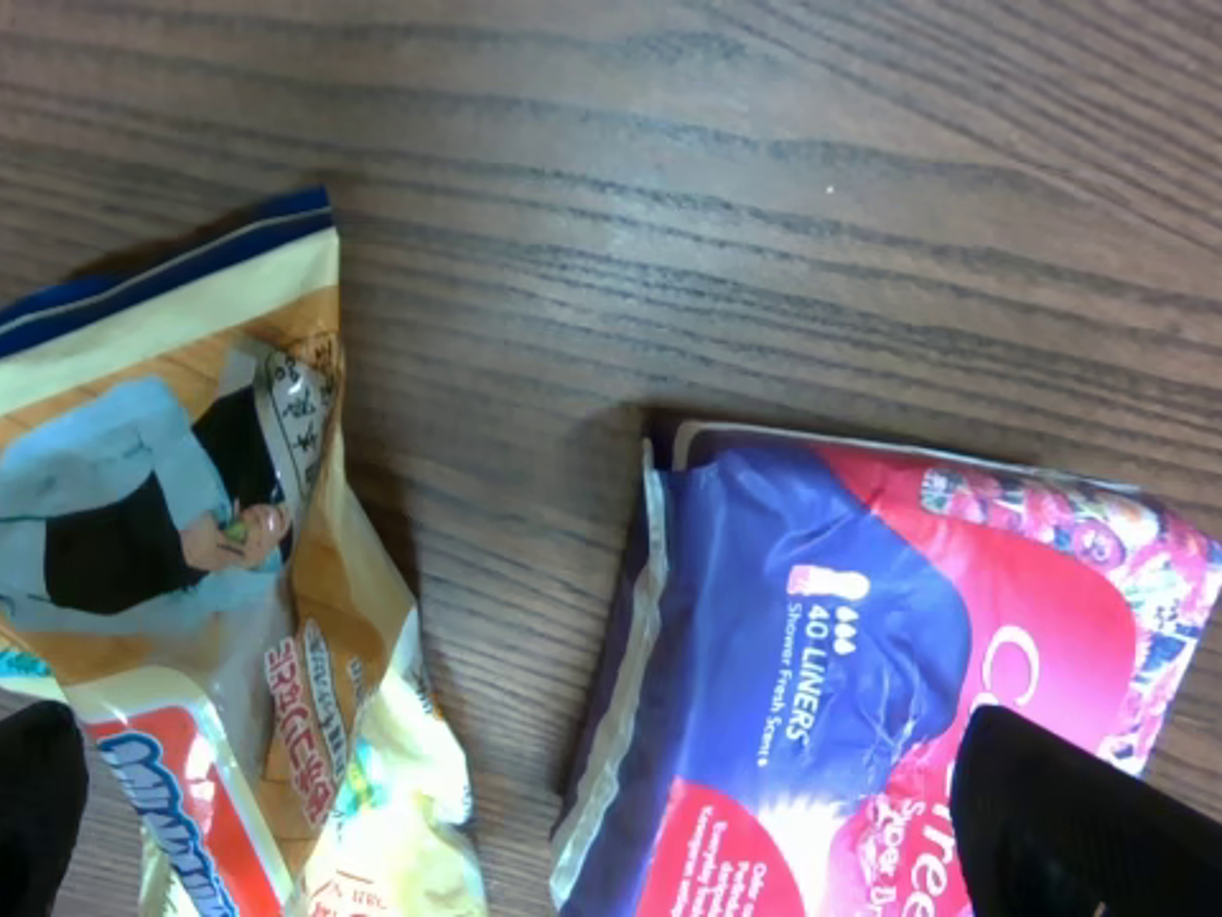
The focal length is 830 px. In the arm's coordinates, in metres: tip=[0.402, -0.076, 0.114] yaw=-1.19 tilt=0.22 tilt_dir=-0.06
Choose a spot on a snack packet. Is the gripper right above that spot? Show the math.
Snack packet: pixel (59, 505)
Going straight down, the gripper lands at: (459, 469)
Error right in the image ≈ -0.072 m
Error up in the image ≈ 0.012 m (measured parallel to the ground, though from here the point appears below the landing spot)
Image right, in the arm's axes = (cos(yaw), sin(yaw)) = (cos(-1.19), sin(-1.19)) = (0.372, -0.928)
Image up, in the arm's axes = (-sin(yaw), cos(yaw)) = (0.928, 0.372)
Move = error right × image right + error up × image up = -0.072 × (0.372, -0.928) + 0.012 × (0.928, 0.372) = (-0.016, 0.071) m
New position = tip + move = (0.402, -0.076) + (-0.016, 0.071) = (0.386, -0.005) m
Distance to move = √((-0.016)² + 0.071²) = 0.073 m
Lined up (within 0.02 m)? 0.073 ≥ 0.02, so no
